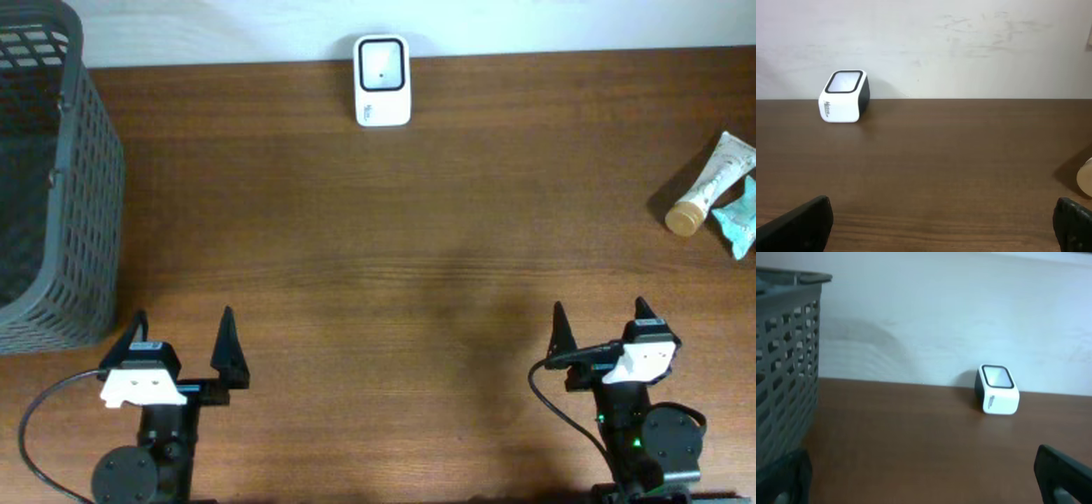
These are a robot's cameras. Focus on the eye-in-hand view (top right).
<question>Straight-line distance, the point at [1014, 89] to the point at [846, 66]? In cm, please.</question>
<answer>~45.3 cm</answer>
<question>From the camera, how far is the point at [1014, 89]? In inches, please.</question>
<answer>~23.5 in</answer>
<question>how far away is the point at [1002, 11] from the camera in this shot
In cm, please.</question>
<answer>~50.9 cm</answer>
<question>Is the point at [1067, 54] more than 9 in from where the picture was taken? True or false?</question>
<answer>true</answer>
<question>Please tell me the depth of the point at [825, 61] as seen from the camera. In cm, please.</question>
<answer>~61.5 cm</answer>
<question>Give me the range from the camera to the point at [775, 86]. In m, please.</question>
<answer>~0.669 m</answer>
